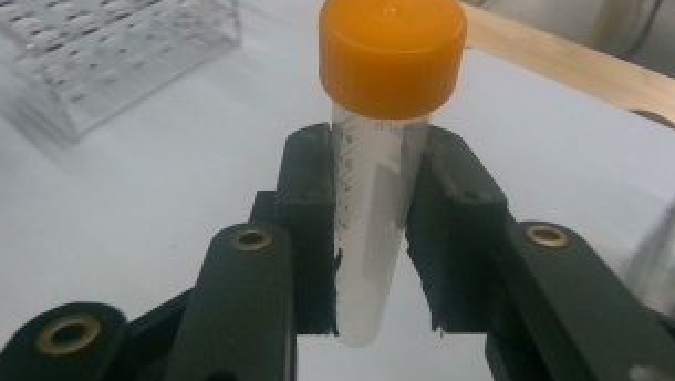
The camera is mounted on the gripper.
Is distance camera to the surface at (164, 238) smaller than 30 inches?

Yes.

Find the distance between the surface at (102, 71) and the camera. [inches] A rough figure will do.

About 12 inches from the camera.

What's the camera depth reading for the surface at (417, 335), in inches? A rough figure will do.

Approximately 9 inches.

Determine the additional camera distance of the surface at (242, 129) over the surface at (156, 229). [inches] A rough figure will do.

About 2 inches further away.

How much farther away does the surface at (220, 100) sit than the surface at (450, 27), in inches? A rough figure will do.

11 inches, approximately.

